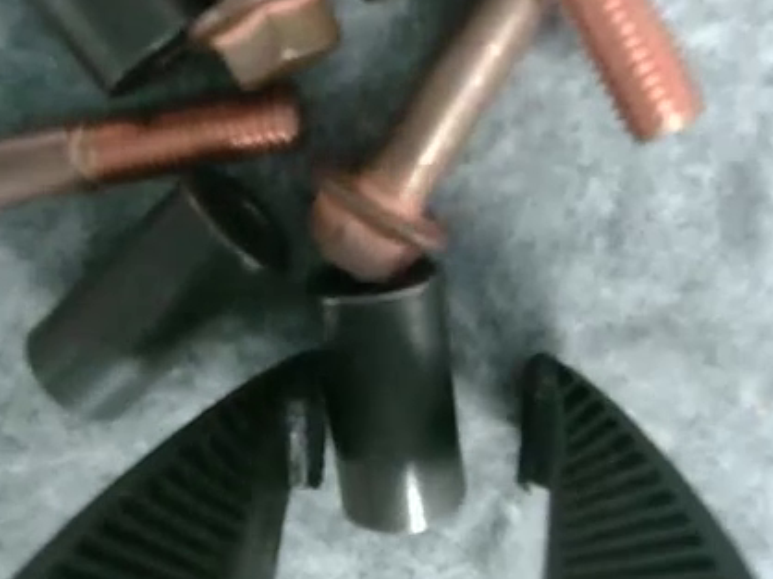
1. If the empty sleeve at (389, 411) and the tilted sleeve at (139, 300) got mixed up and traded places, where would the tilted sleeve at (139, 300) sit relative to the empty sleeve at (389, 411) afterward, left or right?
right
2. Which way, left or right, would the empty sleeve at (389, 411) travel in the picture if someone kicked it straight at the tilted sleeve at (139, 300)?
left
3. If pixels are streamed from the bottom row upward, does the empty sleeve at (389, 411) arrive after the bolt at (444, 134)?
no
